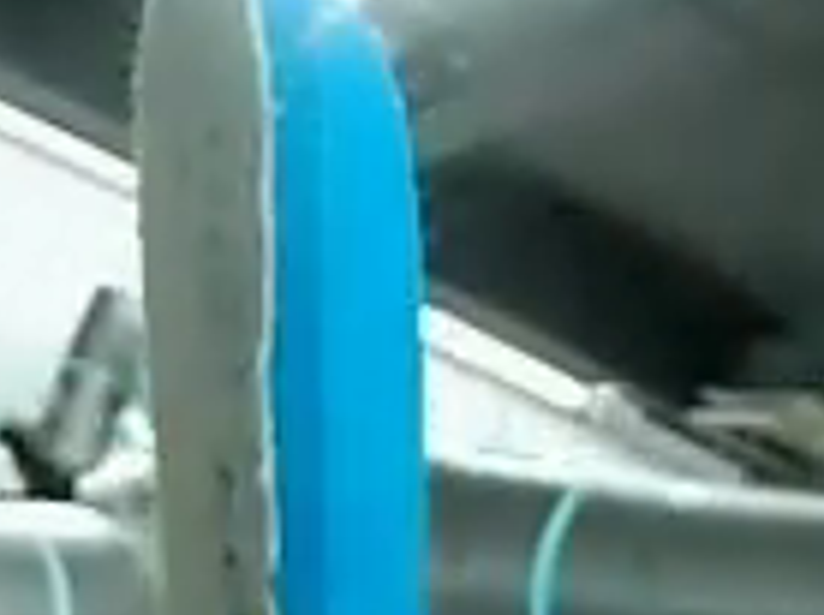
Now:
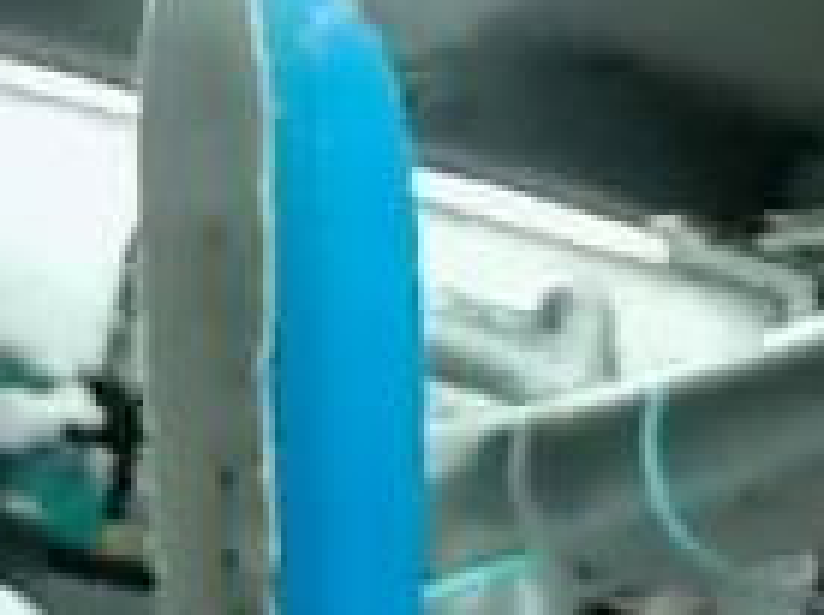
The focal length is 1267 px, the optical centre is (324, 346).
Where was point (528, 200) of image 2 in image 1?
[476, 334]
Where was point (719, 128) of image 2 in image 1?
[677, 297]
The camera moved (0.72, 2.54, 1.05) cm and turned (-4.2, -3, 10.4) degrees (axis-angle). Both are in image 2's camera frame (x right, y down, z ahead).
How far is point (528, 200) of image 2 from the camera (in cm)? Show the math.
Same point in image 1: (476, 334)
Lens distortion: small
With the camera's turn undone = (476, 334) rotated by (4.2, 3, -10.4) degrees = (531, 207)
Disparity in y = 207 - 200 = 7 px, too small to triangulate
Depth by eye: about 477.0 cm
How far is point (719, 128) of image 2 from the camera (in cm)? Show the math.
Same point in image 1: (677, 297)
Lens distortion: too large to triangulate
Depth by eye: about 493.2 cm
